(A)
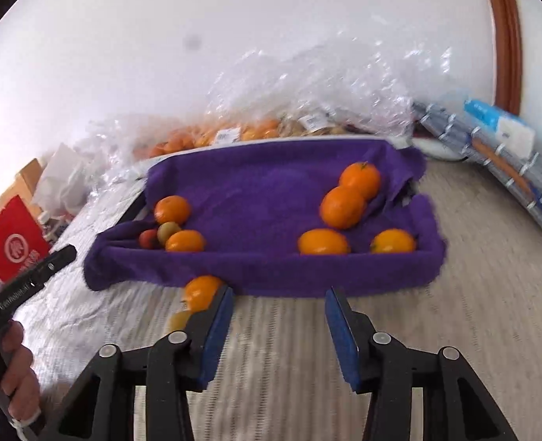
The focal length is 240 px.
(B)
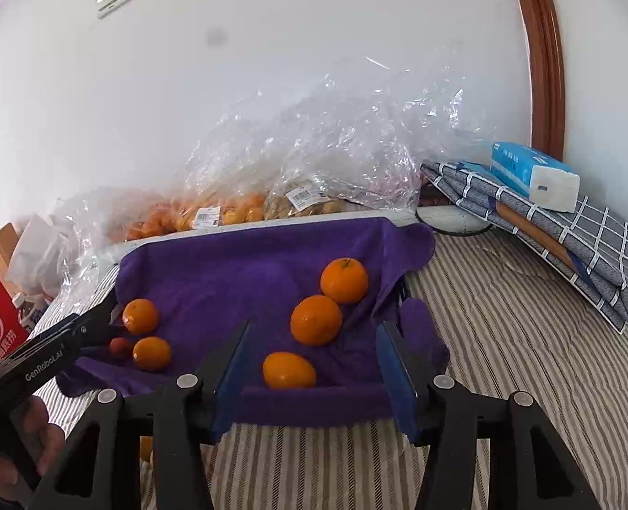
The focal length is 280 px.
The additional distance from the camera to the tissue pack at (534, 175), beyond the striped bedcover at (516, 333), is 3 inches.
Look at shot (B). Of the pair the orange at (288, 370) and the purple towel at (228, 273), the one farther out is the purple towel.
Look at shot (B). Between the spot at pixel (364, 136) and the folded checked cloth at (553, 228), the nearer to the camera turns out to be the folded checked cloth at (553, 228).
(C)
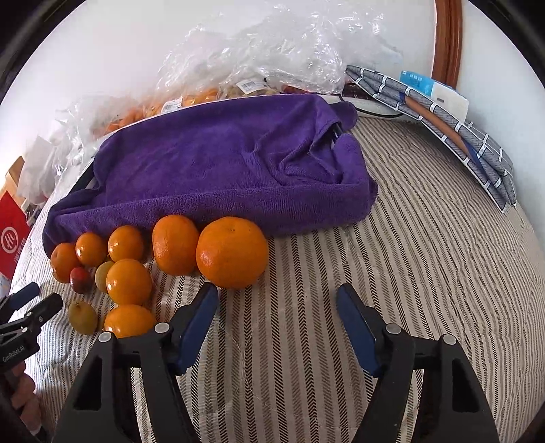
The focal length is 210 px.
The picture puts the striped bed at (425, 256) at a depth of 5 inches.
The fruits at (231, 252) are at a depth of 4 inches.
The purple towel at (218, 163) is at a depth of 8 inches.
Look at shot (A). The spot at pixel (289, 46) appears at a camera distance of 15 inches.
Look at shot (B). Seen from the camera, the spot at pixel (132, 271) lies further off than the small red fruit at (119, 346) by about 4 inches.
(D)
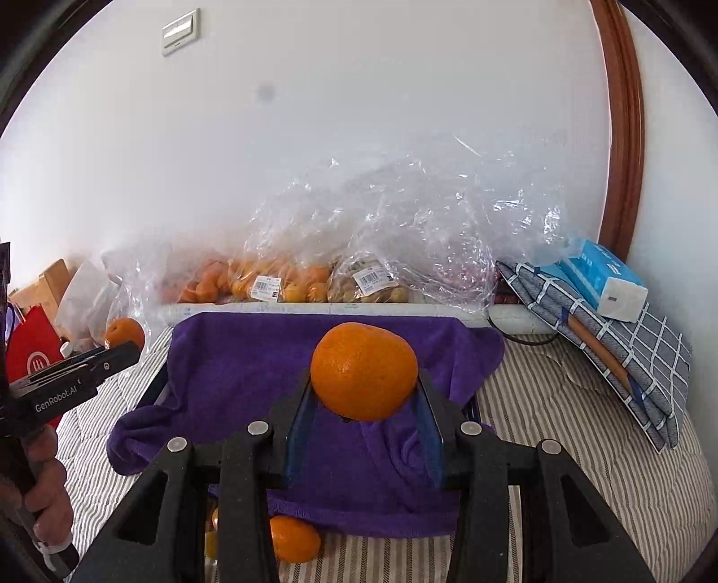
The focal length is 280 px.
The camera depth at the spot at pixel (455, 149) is 10 inches.
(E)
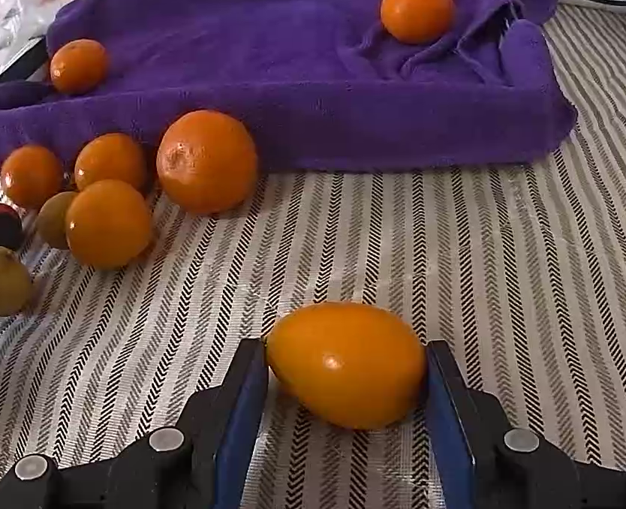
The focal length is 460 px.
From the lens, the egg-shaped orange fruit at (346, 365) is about 4 inches away.
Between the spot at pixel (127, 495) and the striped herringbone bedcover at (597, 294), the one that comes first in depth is the spot at pixel (127, 495).
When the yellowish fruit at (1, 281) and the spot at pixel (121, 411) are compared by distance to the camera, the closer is the spot at pixel (121, 411).
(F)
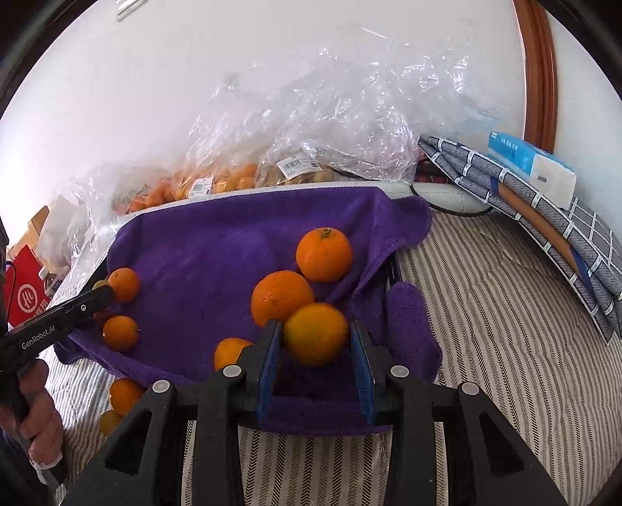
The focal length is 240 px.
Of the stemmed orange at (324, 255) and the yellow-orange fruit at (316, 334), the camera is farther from the stemmed orange.
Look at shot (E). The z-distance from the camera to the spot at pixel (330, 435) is 5 inches.
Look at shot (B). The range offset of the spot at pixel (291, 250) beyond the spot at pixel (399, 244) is 2 inches.
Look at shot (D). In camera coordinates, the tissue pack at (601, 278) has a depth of 10 inches.
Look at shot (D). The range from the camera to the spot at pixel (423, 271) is 13 inches.
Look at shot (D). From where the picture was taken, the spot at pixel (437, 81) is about 12 inches away.
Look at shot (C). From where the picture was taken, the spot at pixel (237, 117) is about 10 inches away.
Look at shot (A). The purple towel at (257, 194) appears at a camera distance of 11 inches.
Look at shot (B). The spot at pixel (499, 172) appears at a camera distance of 14 inches.
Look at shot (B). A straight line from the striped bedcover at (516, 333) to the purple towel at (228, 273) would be 12 inches long.
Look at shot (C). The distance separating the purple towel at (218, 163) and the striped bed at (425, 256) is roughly 8 inches.
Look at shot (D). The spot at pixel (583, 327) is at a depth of 9 inches.
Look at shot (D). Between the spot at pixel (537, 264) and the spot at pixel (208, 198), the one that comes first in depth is the spot at pixel (537, 264).
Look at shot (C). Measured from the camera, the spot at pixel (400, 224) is 6 inches away.
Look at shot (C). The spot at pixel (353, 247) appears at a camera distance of 5 inches.
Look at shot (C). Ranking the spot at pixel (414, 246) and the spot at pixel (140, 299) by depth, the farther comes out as the spot at pixel (414, 246).
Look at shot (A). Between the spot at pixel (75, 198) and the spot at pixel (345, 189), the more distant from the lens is the spot at pixel (75, 198).
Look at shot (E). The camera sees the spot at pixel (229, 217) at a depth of 7 inches.
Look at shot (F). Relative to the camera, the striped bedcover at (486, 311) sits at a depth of 6 inches.
